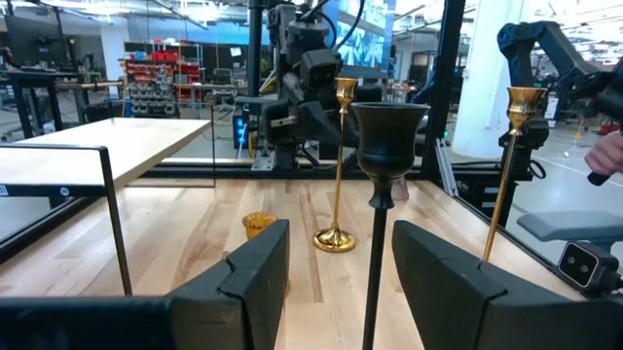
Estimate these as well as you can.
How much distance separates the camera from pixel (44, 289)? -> Approximately 38.4 centimetres.
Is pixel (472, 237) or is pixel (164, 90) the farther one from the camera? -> Farther: pixel (164, 90)
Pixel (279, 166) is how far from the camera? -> Roughly 80.6 centimetres.
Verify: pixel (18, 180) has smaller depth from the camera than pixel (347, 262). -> yes
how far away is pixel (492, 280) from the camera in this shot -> I'd say 6.5 centimetres.
